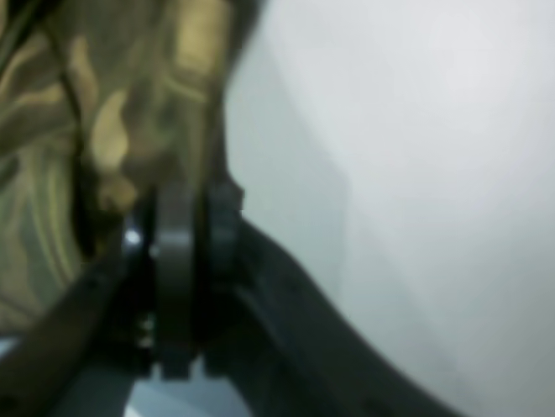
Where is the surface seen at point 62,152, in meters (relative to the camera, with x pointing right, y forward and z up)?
(-0.066, 0.134, 0.018)

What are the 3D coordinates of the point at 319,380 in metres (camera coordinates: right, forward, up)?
(0.005, 0.063, -0.023)

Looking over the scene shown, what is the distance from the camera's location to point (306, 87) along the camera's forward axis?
6.16 inches

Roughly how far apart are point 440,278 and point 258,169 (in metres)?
0.062

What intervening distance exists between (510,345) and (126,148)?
0.379 feet

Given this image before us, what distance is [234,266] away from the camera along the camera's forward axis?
91 mm

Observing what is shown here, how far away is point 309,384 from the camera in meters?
0.063

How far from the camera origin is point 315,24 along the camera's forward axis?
0.529 ft

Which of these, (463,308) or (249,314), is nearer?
(249,314)

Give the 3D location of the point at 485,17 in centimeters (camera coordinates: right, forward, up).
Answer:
(5.8, 15.1, 5.4)

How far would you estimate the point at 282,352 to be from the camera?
0.230ft

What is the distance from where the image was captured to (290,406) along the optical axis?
0.228 feet

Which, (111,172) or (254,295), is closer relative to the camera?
(254,295)

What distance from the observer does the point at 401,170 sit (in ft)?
0.472

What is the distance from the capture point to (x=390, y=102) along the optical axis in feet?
0.491

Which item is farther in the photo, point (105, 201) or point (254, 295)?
point (105, 201)

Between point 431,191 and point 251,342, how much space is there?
81 mm

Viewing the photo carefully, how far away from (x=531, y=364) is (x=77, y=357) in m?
0.113

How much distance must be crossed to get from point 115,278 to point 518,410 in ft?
0.343

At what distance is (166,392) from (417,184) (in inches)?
3.85

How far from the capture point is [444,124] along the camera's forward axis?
145 millimetres
